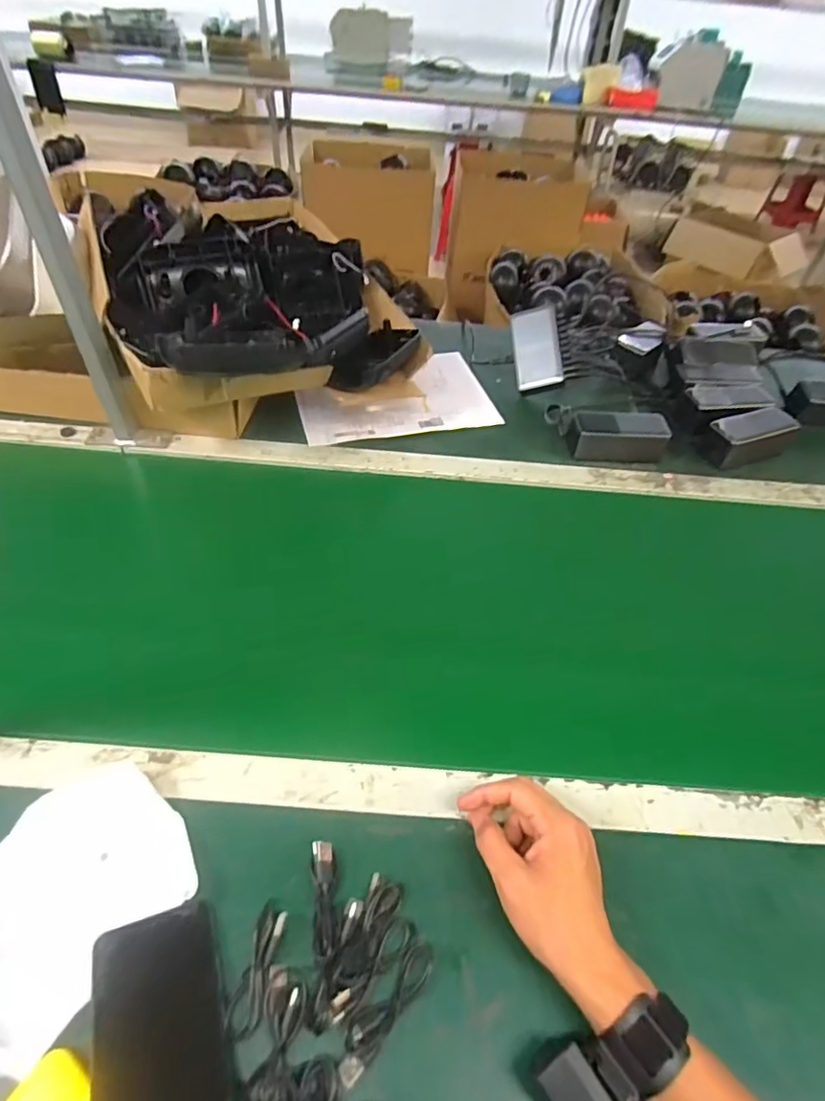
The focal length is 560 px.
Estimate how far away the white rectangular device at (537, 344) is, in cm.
87.8
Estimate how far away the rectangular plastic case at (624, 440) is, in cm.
79.0
